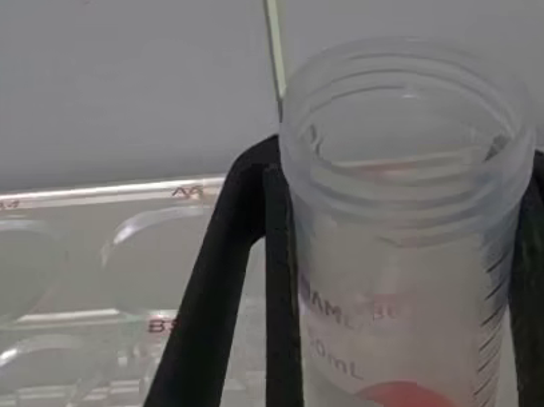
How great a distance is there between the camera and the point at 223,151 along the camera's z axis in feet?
1.018

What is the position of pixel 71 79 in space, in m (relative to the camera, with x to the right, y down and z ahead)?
(-0.066, -0.042, 0.292)

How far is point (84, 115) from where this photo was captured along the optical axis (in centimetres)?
30.1

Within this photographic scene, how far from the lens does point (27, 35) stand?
0.282 meters

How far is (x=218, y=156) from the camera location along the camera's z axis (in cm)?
31.1

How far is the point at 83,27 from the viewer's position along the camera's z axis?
280 millimetres

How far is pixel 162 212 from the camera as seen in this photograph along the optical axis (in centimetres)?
29.9

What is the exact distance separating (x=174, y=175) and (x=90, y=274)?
0.178ft

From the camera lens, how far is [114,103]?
29.8cm

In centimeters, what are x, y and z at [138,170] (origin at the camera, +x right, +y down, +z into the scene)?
(-4.8, -1.2, 31.6)

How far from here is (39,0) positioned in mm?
274

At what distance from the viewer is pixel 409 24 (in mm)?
279

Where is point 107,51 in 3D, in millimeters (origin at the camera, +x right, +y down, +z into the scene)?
(-53, -50, 285)
